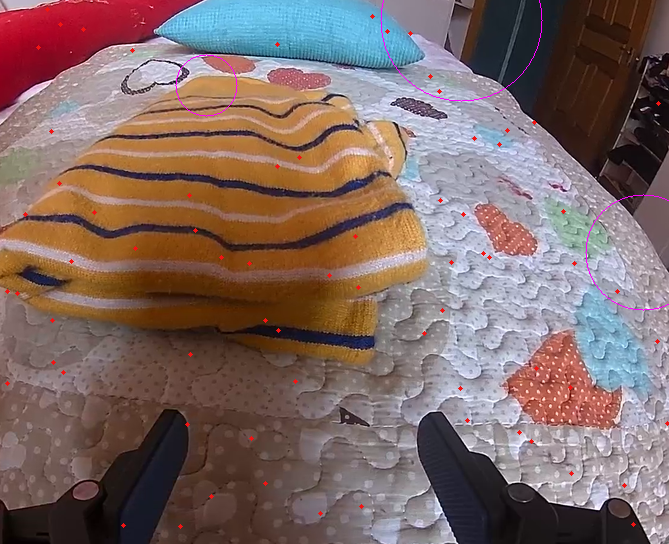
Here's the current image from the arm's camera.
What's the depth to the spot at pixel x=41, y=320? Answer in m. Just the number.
0.153
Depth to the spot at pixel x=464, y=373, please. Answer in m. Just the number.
0.171
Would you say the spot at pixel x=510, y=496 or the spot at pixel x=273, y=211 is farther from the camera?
spot at pixel x=273, y=211
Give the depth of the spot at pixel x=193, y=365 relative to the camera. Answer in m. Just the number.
0.151
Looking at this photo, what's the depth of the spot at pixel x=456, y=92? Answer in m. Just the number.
0.541
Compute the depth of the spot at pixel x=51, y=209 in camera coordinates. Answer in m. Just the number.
0.139
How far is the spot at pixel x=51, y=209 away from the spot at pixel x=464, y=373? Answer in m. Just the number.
0.217
